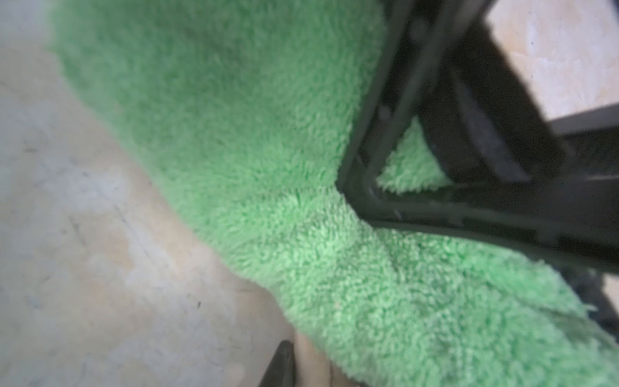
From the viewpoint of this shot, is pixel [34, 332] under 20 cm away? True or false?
true

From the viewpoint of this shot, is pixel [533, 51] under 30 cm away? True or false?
true

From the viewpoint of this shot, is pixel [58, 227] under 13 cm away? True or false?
true

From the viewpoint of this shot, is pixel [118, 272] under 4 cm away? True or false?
false

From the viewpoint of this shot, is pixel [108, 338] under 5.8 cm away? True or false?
false

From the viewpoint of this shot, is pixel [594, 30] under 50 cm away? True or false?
true

